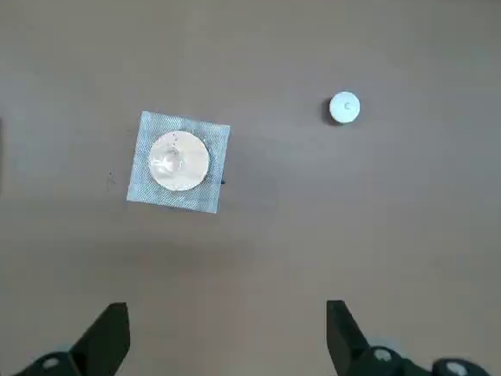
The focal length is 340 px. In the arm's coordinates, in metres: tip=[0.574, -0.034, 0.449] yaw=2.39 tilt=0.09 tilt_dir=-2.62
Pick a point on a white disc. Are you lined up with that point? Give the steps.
White disc: pixel (178, 161)
Going straight down, the gripper lands at: (238, 207)
Offset right in the picture ≈ -0.082 m
Offset up in the picture ≈ 0.078 m
Picture right, in the arm's axes = (cos(yaw), sin(yaw)) = (cos(2.39), sin(2.39)) = (-0.731, 0.683)
Picture up, in the arm's axes = (-sin(yaw), cos(yaw)) = (-0.683, -0.731)
Move = offset right × picture right + offset up × picture up = -0.082 × (-0.731, 0.683) + 0.078 × (-0.683, -0.731) = (0.007, -0.113) m
New position = tip + move = (0.574, -0.034) + (0.007, -0.113) = (0.581, -0.147) m
Length of the move = √(0.007² + (-0.113)²) = 0.113 m
Lined up (within 0.02 m)? 0.113 ≥ 0.02, so no
